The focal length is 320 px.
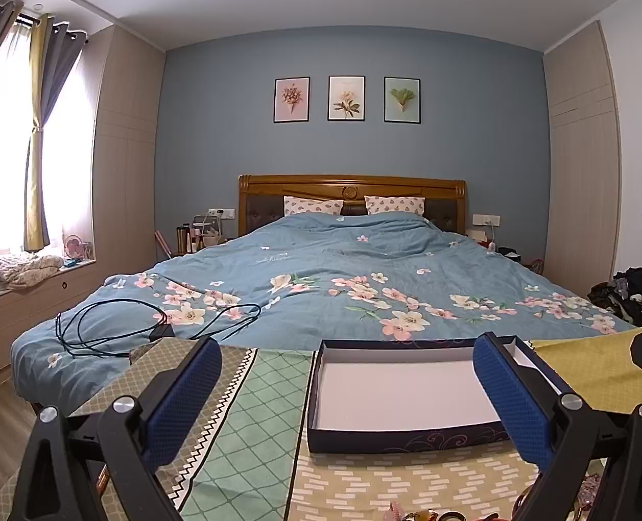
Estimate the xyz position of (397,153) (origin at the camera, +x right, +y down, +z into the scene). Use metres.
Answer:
(0.593, -0.843, 2.334)

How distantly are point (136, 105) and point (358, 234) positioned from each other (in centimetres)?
223.2

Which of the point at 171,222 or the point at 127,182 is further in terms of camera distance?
the point at 171,222

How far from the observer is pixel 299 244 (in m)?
1.66

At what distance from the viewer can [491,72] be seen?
6.757ft

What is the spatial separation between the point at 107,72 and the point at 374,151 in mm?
2310

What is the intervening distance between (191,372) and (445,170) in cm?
255.9

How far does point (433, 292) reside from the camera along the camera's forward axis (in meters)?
1.03

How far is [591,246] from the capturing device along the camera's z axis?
1.64 metres

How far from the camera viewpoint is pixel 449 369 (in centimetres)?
39.1

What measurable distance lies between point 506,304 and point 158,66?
130.56 inches

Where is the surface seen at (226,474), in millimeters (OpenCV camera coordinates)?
(-86, 187, 219)

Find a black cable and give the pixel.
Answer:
(108, 323)

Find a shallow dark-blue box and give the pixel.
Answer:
(394,397)

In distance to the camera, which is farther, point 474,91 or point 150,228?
point 150,228

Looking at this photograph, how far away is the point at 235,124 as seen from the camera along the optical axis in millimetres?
2453

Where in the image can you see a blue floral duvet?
(343, 287)

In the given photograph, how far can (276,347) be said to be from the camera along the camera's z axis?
23.09 inches

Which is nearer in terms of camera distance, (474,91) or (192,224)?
(474,91)

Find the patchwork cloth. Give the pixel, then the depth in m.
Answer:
(251, 430), 0.284 m

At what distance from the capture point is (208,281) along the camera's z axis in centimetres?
113.5
